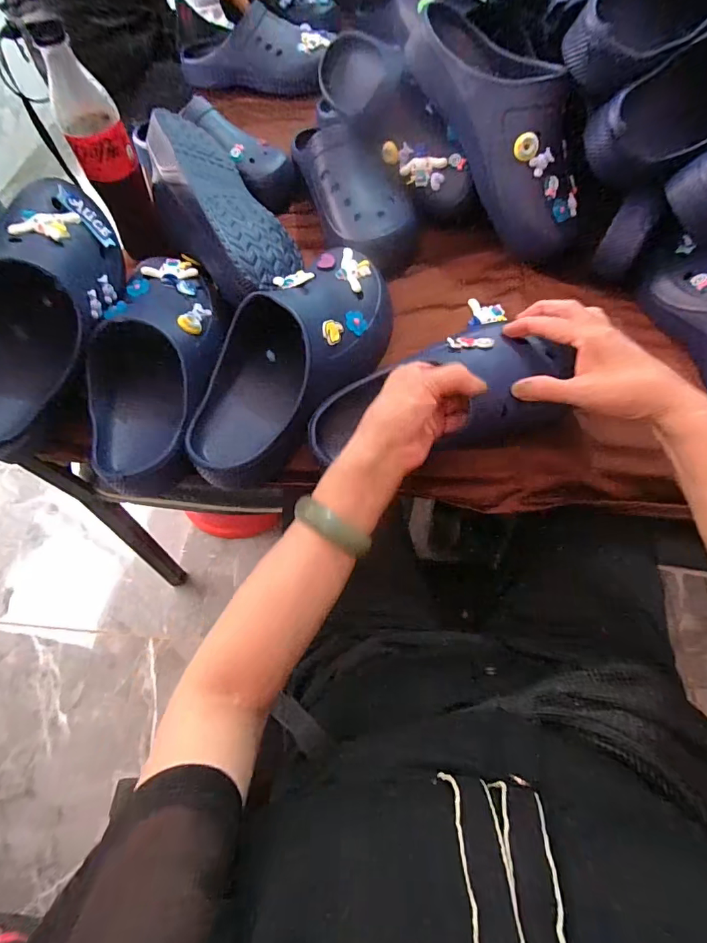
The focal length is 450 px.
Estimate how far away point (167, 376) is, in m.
0.419
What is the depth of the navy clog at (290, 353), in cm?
45.3
